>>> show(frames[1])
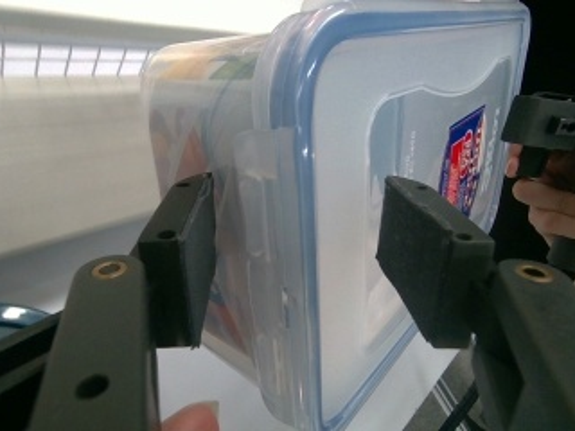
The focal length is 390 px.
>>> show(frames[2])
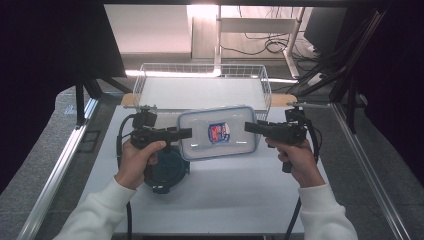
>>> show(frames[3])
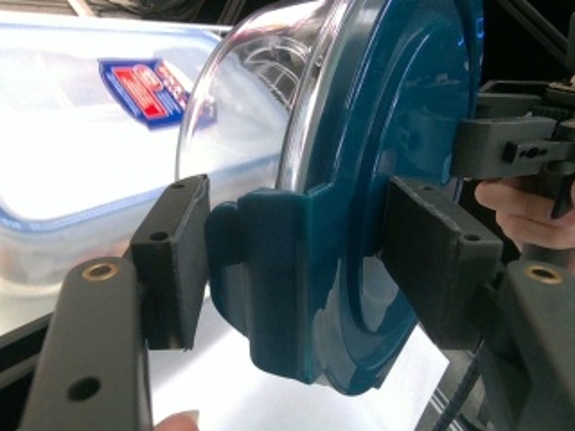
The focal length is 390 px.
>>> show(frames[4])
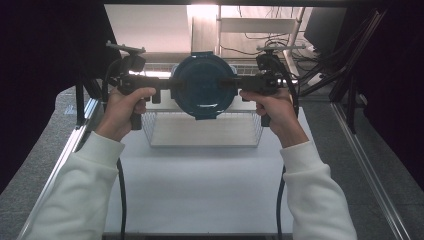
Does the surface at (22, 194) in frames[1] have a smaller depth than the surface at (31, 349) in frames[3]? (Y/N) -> N
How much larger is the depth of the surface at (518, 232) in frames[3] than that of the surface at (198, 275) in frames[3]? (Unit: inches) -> Roughly 5.8 inches
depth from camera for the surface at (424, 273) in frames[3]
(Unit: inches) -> Roughly 3.7 inches
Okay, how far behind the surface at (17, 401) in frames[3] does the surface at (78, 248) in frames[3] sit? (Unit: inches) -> Roughly 3.9 inches
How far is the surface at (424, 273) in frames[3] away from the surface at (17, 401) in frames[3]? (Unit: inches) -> Roughly 3.4 inches
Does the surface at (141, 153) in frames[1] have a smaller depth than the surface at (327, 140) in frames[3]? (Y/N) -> N
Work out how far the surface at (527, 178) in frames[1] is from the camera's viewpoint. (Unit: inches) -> Roughly 10.2 inches
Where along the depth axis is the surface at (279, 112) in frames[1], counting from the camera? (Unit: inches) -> Roughly 3.5 inches
